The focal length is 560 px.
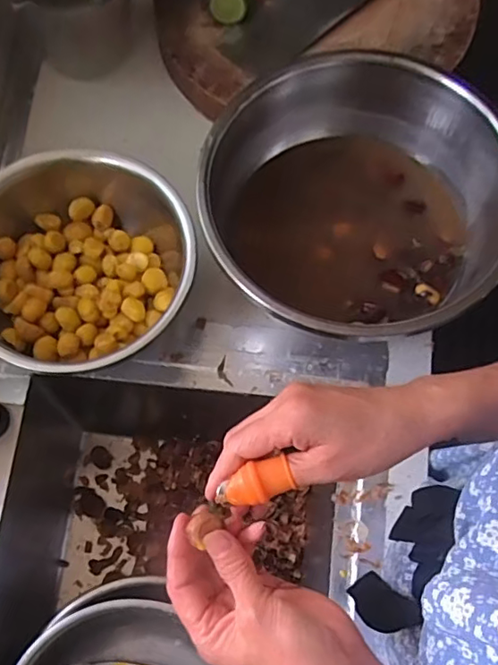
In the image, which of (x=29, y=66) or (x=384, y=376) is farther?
(x=29, y=66)

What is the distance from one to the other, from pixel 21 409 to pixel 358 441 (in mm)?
430

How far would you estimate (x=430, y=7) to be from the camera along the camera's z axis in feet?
2.571

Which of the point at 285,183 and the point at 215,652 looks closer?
the point at 215,652

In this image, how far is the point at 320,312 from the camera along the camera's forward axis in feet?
2.080

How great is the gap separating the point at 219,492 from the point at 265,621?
3.16 inches

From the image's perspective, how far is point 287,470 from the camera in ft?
1.074

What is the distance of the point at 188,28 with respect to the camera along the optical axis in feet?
2.550

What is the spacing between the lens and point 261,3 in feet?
2.597

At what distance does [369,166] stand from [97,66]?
35.7cm

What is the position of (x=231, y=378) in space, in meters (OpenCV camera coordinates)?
(-0.020, 0.056, 0.626)

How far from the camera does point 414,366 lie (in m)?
0.641

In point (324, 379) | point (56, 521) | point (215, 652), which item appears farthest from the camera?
point (56, 521)

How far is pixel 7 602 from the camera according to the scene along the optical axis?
67.7 centimetres

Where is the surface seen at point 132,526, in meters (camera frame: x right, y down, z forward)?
(-0.163, 0.275, 0.743)

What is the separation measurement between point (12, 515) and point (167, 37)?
639mm

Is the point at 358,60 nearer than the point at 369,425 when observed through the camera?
No

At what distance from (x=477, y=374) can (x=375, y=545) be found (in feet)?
0.905

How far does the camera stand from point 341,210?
67.5 cm

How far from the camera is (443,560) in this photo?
34.5cm

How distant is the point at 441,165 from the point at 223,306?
280 mm

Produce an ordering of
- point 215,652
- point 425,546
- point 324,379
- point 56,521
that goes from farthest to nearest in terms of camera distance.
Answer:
point 56,521
point 324,379
point 425,546
point 215,652

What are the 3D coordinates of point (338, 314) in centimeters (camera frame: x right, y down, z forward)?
(9.5, -1.2, 62.8)
